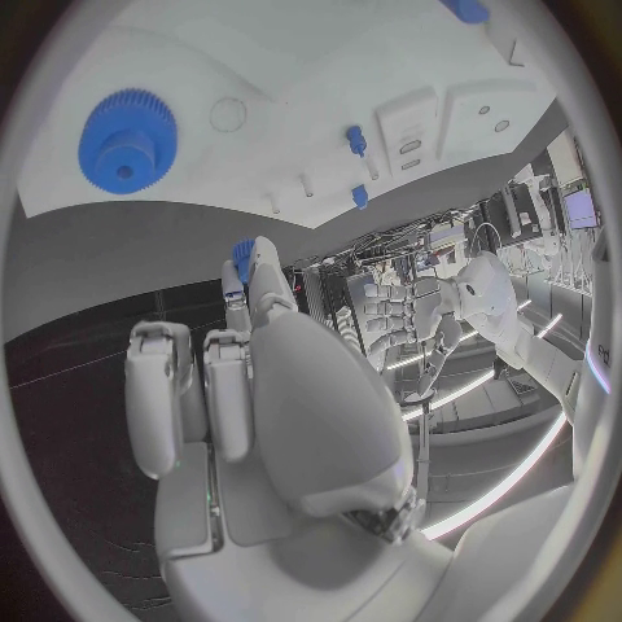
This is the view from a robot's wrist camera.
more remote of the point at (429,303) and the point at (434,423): point at (434,423)
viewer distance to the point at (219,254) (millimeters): 296
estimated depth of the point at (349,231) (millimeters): 446
